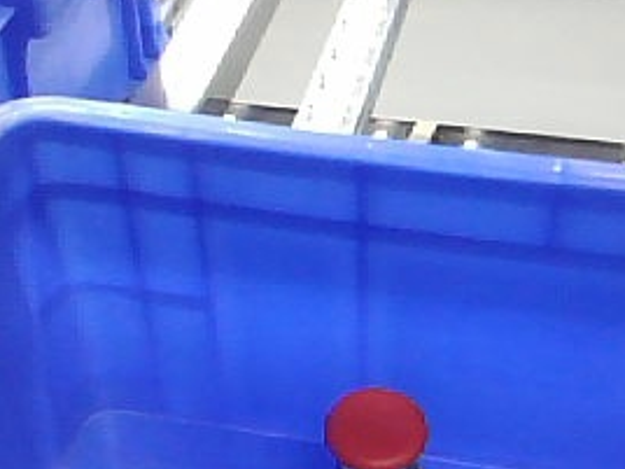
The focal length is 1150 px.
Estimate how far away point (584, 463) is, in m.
0.490
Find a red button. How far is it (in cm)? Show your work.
Pixel: (374, 425)
Edges: (325, 430), (427, 430)
Apparent size = 427 - 325 = 102 px
True size ≈ 3.8 cm
Depth = focal length · true size / apparent size = 1150 · 3.8 / 102 = 42.8 cm
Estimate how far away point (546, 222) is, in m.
0.407
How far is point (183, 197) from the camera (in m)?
0.436
